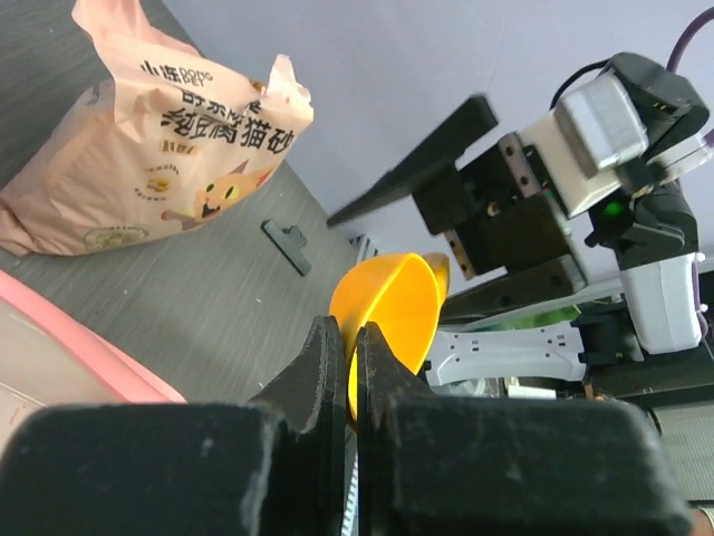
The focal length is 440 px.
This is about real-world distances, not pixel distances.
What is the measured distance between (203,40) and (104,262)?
0.416 metres

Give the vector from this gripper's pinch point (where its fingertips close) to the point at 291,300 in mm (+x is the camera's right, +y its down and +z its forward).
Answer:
(-92, 26, 481)

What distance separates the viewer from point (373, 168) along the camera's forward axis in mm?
762

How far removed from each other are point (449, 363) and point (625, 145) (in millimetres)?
384

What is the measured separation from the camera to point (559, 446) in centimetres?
3.2

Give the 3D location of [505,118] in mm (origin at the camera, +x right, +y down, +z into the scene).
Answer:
(224, -229, 660)

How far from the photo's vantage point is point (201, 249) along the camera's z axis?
1.711ft

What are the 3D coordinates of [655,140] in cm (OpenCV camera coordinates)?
(17.3, -7.6, 25.1)

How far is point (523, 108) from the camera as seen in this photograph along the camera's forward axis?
2.131 ft

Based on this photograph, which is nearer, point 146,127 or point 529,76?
point 146,127

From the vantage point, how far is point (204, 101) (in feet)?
1.060

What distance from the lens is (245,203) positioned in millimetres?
614

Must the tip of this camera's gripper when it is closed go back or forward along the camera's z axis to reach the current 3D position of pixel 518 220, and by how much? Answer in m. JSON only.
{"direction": "forward", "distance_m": 0.111}

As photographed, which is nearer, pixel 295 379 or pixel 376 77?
pixel 295 379

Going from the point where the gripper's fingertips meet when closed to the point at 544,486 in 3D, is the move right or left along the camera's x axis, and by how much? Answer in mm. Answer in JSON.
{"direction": "right", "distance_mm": 16}

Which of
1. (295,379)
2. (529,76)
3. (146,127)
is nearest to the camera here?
(295,379)

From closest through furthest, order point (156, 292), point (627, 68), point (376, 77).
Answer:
point (627, 68) → point (156, 292) → point (376, 77)

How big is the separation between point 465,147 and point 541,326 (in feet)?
1.095

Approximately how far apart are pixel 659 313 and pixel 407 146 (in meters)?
0.445

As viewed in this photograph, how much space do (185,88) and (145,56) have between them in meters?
0.033

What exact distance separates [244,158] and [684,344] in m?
0.481

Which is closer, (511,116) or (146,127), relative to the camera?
(146,127)

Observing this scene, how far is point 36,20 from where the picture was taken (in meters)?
0.434

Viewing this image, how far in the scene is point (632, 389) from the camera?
49.4cm

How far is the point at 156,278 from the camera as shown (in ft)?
1.506

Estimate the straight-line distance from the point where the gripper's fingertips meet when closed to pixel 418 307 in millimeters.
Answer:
64

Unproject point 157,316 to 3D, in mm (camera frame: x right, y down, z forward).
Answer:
(-205, 47, 447)
